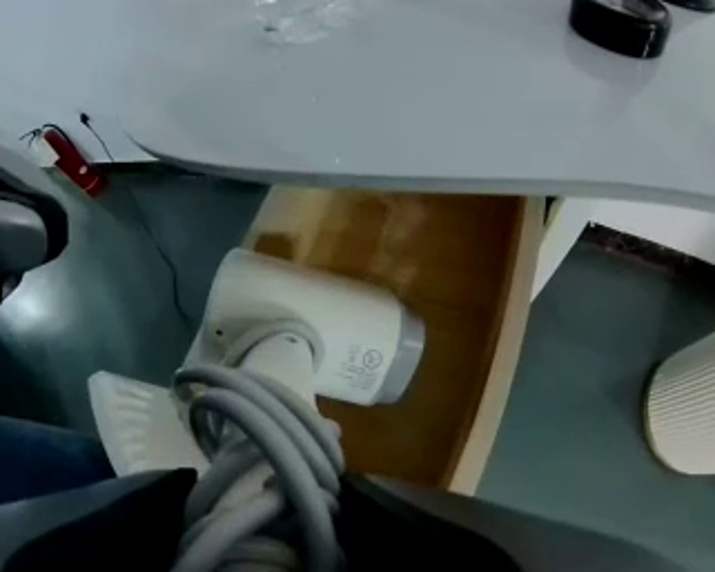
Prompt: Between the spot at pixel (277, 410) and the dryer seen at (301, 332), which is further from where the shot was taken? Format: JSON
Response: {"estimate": "dryer seen at (301, 332)"}

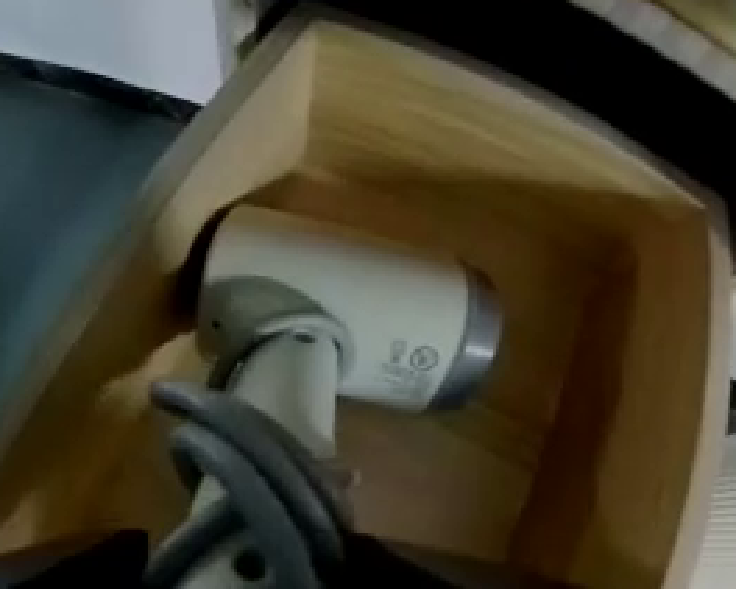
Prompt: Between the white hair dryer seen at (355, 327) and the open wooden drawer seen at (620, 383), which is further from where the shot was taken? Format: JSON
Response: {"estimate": "open wooden drawer"}

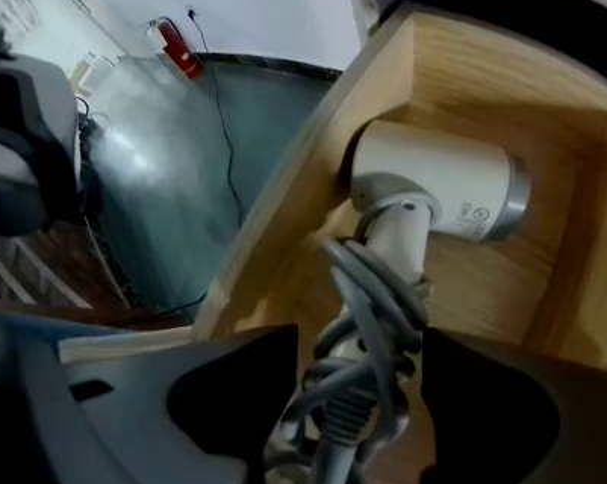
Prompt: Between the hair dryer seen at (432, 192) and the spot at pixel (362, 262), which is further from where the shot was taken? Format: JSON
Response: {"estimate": "hair dryer seen at (432, 192)"}

